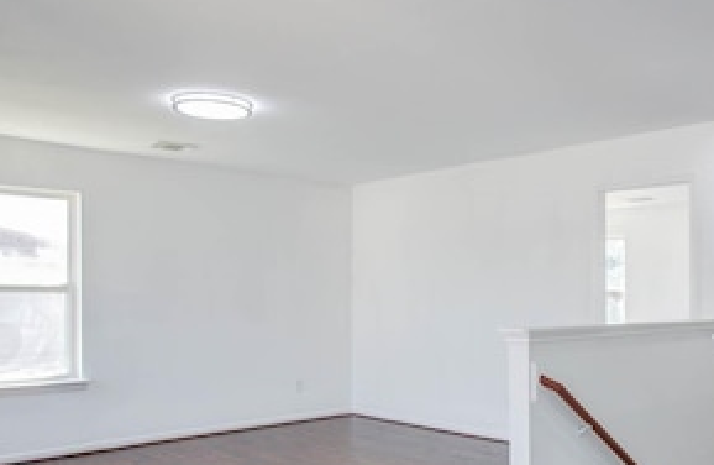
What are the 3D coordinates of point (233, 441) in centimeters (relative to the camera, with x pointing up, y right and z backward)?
(-191, -107, -622)

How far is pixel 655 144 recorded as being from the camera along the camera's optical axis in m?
4.96

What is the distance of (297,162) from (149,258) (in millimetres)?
1577

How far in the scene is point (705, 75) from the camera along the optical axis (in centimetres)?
368

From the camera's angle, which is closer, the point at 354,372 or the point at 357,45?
the point at 357,45

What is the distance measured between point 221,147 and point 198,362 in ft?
6.76

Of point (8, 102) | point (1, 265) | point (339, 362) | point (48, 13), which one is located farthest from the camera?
point (339, 362)

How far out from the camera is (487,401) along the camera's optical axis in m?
5.92

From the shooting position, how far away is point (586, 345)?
347cm

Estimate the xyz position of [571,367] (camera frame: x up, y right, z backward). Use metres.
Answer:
(-0.71, 1.14, -3.36)

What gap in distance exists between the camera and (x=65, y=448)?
19.3 ft

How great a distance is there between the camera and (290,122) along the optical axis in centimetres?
507

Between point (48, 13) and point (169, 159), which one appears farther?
point (169, 159)

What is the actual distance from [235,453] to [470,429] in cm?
207

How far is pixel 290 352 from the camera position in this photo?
716 cm

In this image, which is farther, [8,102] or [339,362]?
[339,362]

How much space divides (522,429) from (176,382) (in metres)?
4.17

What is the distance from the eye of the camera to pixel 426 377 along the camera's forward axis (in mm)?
6607

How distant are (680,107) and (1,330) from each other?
5391 mm

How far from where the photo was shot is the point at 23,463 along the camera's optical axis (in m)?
5.65

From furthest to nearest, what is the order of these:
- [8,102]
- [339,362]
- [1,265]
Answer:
1. [339,362]
2. [1,265]
3. [8,102]

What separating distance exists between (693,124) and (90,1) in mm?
3890

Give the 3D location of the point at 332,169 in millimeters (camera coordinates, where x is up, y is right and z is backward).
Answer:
(584, -184, -6790)
